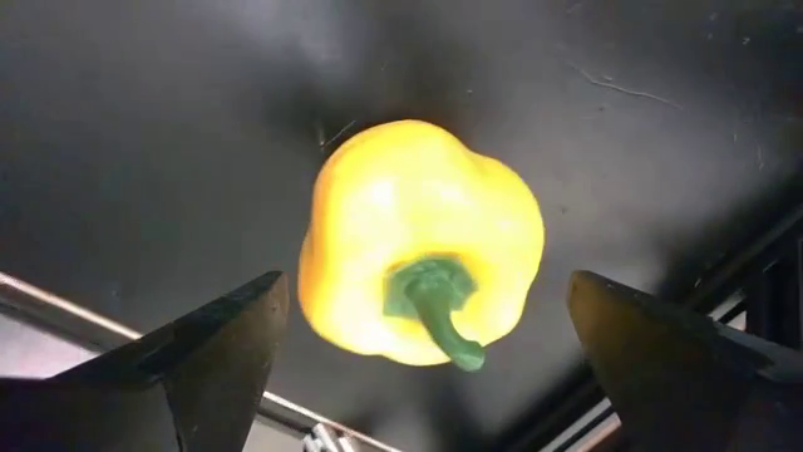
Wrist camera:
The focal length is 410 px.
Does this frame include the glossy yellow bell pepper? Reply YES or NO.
YES

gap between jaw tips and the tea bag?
I'd need a view that shows the tea bag, and this one doesn't.

